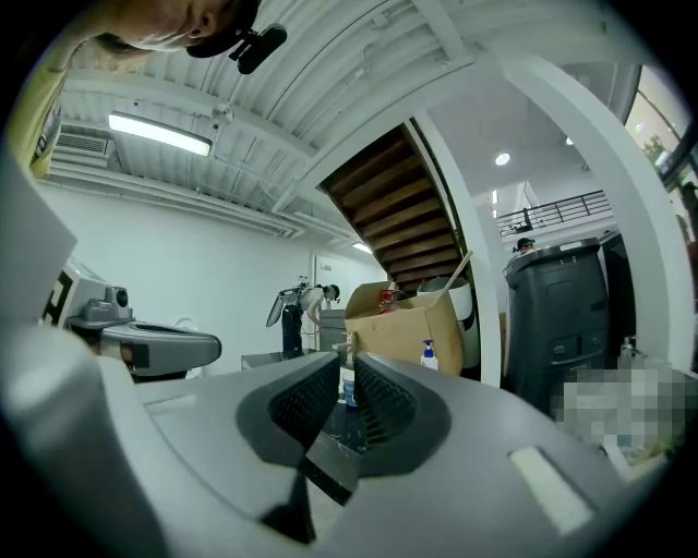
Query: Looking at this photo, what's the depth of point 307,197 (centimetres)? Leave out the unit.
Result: 208.9
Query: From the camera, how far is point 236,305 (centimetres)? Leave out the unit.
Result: 214.1
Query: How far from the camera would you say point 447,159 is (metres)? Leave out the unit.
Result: 0.829
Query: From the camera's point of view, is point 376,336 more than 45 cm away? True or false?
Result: True.
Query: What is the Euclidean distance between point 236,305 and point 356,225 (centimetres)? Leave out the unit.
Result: 213.9
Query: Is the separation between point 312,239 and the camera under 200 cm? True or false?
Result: False.
